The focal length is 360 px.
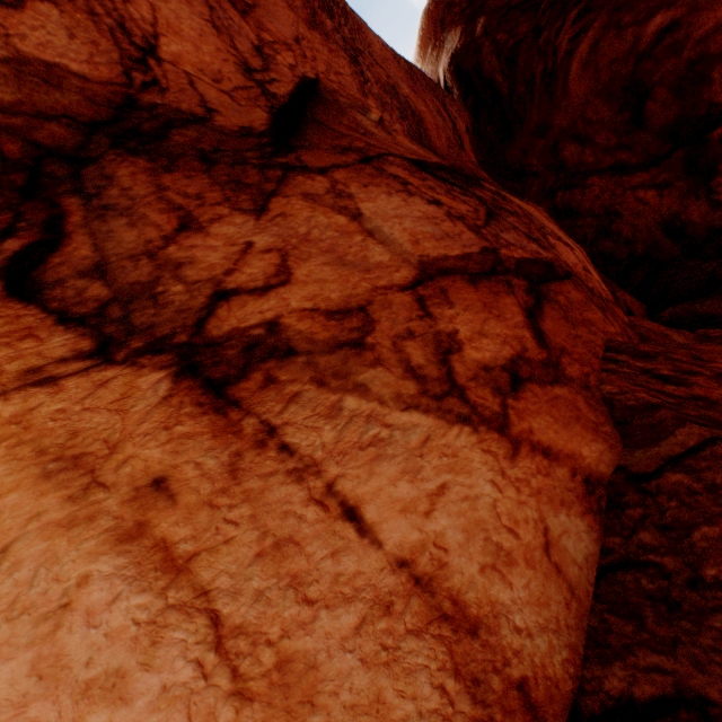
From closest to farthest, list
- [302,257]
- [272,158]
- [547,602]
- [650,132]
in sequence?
[547,602], [302,257], [272,158], [650,132]

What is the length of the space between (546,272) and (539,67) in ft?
31.2

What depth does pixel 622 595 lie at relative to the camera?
172 cm

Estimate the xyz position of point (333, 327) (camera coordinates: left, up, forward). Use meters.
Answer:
(0.17, 0.21, 2.25)

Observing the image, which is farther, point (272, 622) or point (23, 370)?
point (23, 370)

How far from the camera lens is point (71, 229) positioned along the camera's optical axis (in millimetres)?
2486

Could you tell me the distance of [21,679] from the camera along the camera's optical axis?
129 centimetres

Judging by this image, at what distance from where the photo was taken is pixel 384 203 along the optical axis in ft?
10.8

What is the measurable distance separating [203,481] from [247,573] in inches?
17.4

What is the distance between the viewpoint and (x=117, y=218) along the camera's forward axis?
8.57ft

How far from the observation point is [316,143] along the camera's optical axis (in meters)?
3.99

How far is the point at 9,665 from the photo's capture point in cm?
130

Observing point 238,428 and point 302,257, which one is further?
point 302,257

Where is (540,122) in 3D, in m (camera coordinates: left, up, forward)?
(-4.85, 6.43, 9.73)

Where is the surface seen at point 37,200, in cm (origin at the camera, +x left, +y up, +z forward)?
(235, 117, 262)

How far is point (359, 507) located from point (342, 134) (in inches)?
169

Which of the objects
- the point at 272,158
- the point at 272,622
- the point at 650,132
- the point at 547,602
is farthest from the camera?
the point at 650,132

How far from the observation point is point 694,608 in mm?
1507

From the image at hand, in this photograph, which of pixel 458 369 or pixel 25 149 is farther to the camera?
pixel 25 149

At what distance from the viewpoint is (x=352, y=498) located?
65.5 inches

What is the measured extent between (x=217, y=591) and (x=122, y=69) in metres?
4.42

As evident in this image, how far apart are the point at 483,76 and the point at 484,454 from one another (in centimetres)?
1224

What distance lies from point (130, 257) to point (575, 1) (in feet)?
39.7
